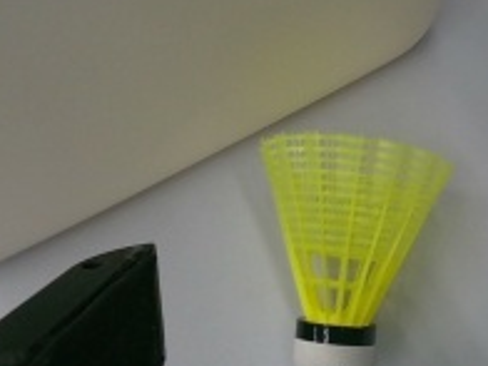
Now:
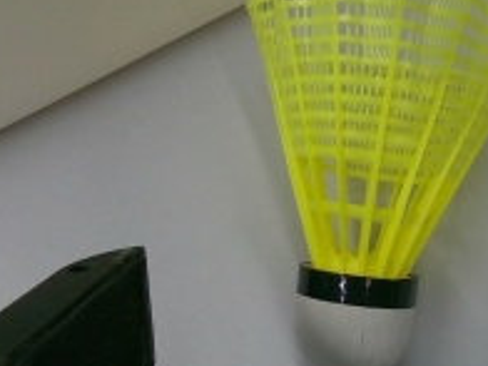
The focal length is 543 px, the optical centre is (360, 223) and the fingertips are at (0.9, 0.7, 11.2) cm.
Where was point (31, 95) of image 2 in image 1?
[101, 203]
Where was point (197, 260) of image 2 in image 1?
[219, 318]
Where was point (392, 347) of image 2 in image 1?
out of view
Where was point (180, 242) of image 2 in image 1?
[207, 305]
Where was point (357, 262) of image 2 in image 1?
[335, 316]
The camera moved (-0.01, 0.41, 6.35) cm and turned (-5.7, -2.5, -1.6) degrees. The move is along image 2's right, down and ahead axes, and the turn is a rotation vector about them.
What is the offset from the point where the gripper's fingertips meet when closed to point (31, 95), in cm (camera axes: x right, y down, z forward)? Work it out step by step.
Match in image 1: (101, 203)
Lens distortion: small
With the camera's turn undone = (101, 203) rotated by (5.7, 2.5, 1.6) degrees = (129, 143)
Parallax in x = 129 - 31 = 98 px
Pixels from centre = 129 - 360 = -231 px
Depth = (focal length * move right - pixels from centre * move ahead) / parallax = (543 * (-0.01) - (-231) * 6.35) / 98 = (-5.43 - (-1466.85)) / 98 = 1461.42 / 98 = 14.9 cm
Right of the camera = (x - centre x) * depth / focal length = (31 - 360) * 14.9 / 543 = -9.0 cm
Down from the camera = (y - centre y) * depth / focal length = (95 - 223) * 14.9 / 543 = -3.5 cm
Offset = (right, down, depth) - fingertips = (-9.0, -3.5, 14.9) - (0.9, 0.7, 11.2) = (-9.9, -4.2, 3.7) cm
Between the fingers? no
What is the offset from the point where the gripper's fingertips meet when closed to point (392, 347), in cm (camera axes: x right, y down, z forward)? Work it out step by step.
Match in image 1: out of view, so can't triangulate
Depth by eye ~ 11.8 cm
Right of the camera = (x - centre x) * depth / focal length = (392 - 360) * 11.8 / 543 = 0.7 cm
Down from the camera = (y - centre y) * depth / focal length = (347 - 223) * 11.8 / 543 = 2.7 cm
Offset = (right, down, depth) - fingertips = (0.7, 2.7, 11.8) - (0.9, 0.7, 11.2) = (-0.2, 2.0, 0.6) cm
Between the fingers? no
